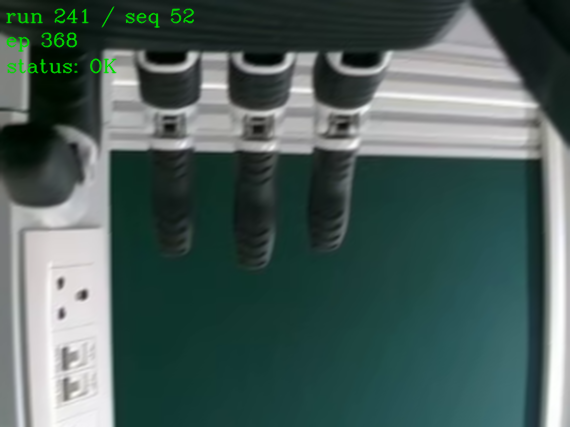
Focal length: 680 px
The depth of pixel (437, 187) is 0.523 metres.
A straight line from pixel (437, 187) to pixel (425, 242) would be 0.044 metres long.
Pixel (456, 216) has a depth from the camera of 0.526 metres.
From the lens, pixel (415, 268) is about 0.519 metres away.
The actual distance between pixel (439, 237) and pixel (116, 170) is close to 0.251 metres.
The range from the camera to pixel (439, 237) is 0.523 metres.
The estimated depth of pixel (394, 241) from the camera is 0.515 metres.
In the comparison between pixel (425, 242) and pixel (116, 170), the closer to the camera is pixel (116, 170).
